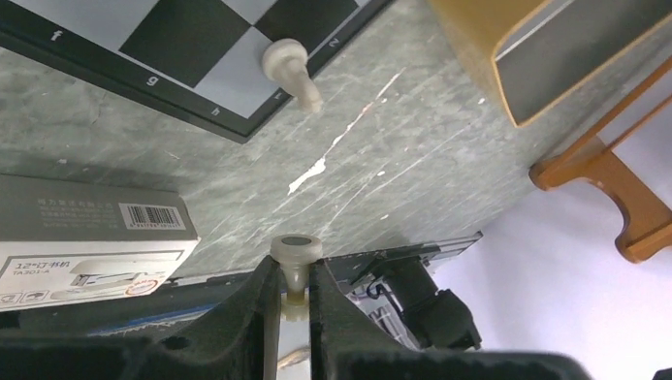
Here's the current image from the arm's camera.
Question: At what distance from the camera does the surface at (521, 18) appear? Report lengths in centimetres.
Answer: I'd say 16.7 centimetres.

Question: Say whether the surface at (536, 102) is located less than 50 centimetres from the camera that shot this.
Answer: Yes.

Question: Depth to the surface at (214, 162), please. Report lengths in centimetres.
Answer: I'd say 22.2 centimetres.

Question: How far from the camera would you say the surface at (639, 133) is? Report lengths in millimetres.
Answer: 698 millimetres, roughly.

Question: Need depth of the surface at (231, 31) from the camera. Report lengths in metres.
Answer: Close to 0.141 metres.

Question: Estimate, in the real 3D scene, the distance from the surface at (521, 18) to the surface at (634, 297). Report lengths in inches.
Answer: It's about 28.9 inches.

